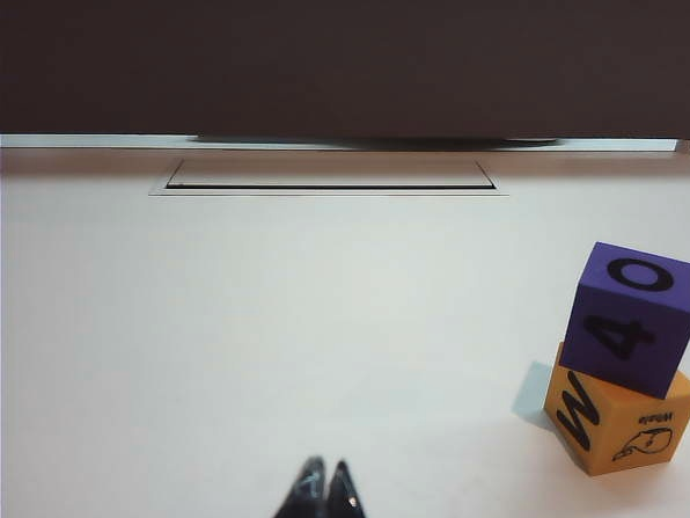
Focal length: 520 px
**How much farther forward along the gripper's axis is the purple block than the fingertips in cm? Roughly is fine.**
Approximately 14 cm

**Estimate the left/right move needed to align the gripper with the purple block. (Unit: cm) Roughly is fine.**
12 cm right

